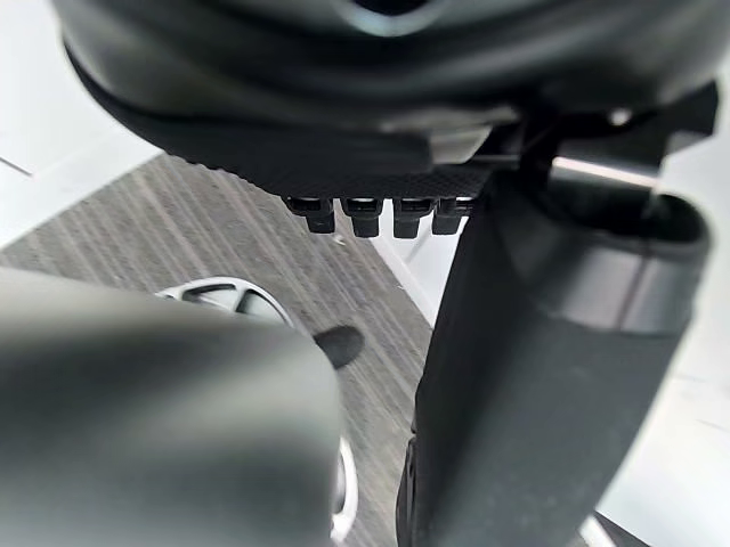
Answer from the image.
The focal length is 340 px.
**Question:** Which sits in front relative to the camera, point (161, 259) or point (142, 48)?
**Answer:** Point (142, 48)

**Question:** Depth estimate for point (80, 487), please. I need it in mm. No need to be exact.
**Answer:** Approximately 92 millimetres

**Question:** What's the camera's distance to point (172, 398)? I need it in mm. No need to be exact.
**Answer:** Approximately 126 millimetres

**Question:** Does the camera see point (41, 343) at a greater distance than point (322, 292)?
**Answer:** No

**Question:** How far from the camera would you say point (69, 525) is? I need it in mm. No need to be exact.
**Answer:** Approximately 64 millimetres

**Question:** In three-dimensional space, how far apart are point (69, 525) and point (322, 292)? I need it in mm. No need to be exact.
**Answer:** Approximately 557 millimetres

